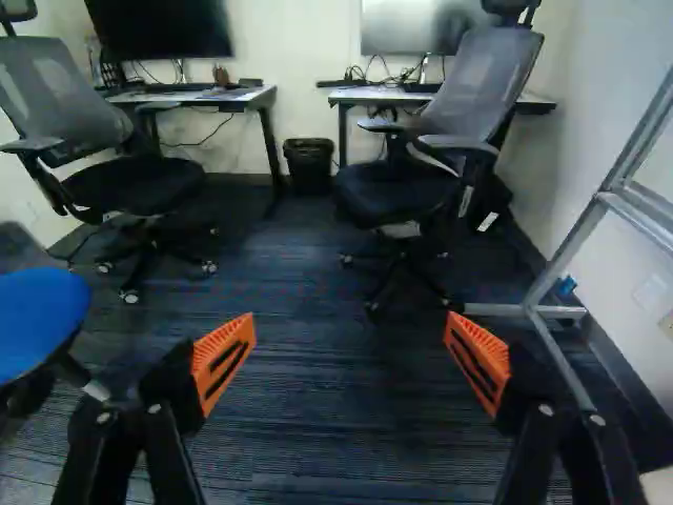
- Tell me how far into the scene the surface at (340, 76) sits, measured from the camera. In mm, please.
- Depth: 1718 millimeters.
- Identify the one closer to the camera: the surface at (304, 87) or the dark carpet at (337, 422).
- Closer: the dark carpet at (337, 422)
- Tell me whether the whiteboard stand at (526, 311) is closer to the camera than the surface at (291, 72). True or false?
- True.
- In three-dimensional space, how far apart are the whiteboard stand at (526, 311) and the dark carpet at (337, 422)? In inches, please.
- The distance is about 36.0 inches.
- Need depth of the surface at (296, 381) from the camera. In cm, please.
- Roughly 97.3 centimeters from the viewpoint.
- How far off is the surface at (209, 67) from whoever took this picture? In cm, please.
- Roughly 171.8 centimeters from the viewpoint.
